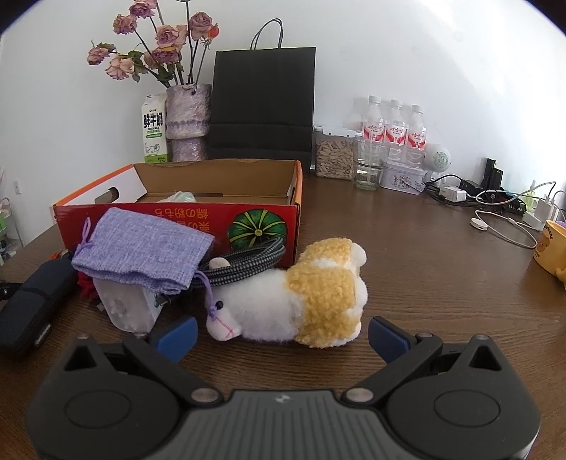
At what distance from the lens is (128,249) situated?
0.534 ft

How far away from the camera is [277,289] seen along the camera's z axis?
0.17 meters

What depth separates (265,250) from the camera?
197 millimetres

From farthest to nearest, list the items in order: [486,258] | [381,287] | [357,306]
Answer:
[486,258] > [381,287] > [357,306]

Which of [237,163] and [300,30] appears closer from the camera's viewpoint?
[237,163]

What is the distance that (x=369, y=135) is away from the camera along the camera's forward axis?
577 mm

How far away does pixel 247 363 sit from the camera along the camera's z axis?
0.580 ft

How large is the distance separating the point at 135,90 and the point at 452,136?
1.01 m

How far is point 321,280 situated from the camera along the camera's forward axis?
169 millimetres

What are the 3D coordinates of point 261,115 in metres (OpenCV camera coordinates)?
(-0.054, -0.337, 0.569)

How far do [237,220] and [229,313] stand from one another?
106 millimetres

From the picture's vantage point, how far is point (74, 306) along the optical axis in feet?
0.66

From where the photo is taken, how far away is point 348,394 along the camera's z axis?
56mm

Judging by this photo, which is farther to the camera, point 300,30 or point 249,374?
point 300,30

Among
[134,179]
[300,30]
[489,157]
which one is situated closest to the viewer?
[134,179]

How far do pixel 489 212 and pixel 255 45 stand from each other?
0.75 metres

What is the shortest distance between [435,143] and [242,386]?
2.572 ft

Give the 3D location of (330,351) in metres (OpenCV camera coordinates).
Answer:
(0.035, 0.072, 0.189)

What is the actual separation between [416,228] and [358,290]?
0.975 feet

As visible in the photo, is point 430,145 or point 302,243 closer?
point 302,243

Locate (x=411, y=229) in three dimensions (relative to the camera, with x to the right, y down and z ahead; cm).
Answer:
(20.6, -4.3, 39.1)

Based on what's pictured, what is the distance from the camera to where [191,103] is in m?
0.56

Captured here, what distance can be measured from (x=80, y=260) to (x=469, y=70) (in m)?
0.95
